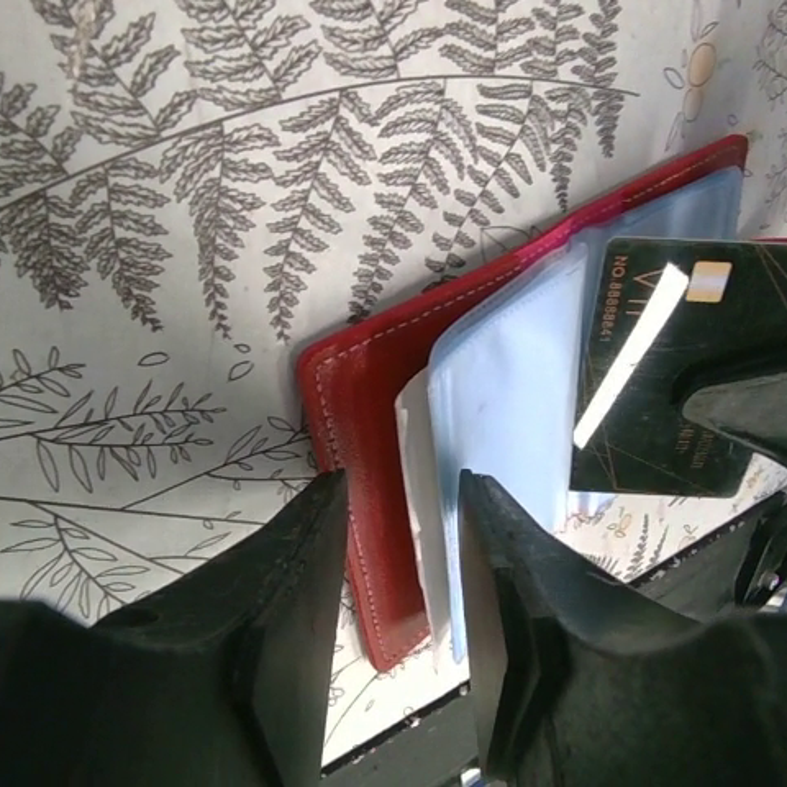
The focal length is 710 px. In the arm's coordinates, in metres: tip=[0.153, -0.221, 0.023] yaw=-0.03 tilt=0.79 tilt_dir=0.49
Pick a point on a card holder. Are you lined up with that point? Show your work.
Card holder: pixel (356, 368)
Spot straight below the gripper: (391, 480)
Offset right in the image: about -0.002 m
Offset up in the image: about 0.025 m
Image right, in the arm's axes = (cos(yaw), sin(yaw)) = (cos(-0.03), sin(-0.03)) = (1.000, -0.030)
Image up, in the arm's axes = (-sin(yaw), cos(yaw)) = (0.030, 1.000)
Move = offset right * image right + offset up * image up = -0.002 * (1.000, -0.030) + 0.025 * (0.030, 1.000) = (-0.001, 0.025) m
Target = tip + move = (0.153, -0.221) + (-0.001, 0.025) = (0.152, -0.196) m
Distance to move = sqrt((-0.001)^2 + 0.025^2) = 0.025 m
Lined up (within 0.02 m)? 0.025 >= 0.02, so no
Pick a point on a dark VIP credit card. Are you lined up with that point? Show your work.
Dark VIP credit card: pixel (704, 302)
Spot straight below the gripper: (391, 480)
Offset right in the image: about 0.083 m
Offset up in the image: about 0.026 m
Image right, in the arm's axes = (cos(yaw), sin(yaw)) = (cos(-0.03), sin(-0.03)) = (1.000, -0.030)
Image up, in the arm's axes = (-sin(yaw), cos(yaw)) = (0.030, 1.000)
Move = offset right * image right + offset up * image up = 0.083 * (1.000, -0.030) + 0.026 * (0.030, 1.000) = (0.084, 0.024) m
Target = tip + move = (0.153, -0.221) + (0.084, 0.024) = (0.237, -0.197) m
Distance to move = sqrt(0.084^2 + 0.024^2) = 0.087 m
Lined up (within 0.02 m)? 0.087 >= 0.02, so no
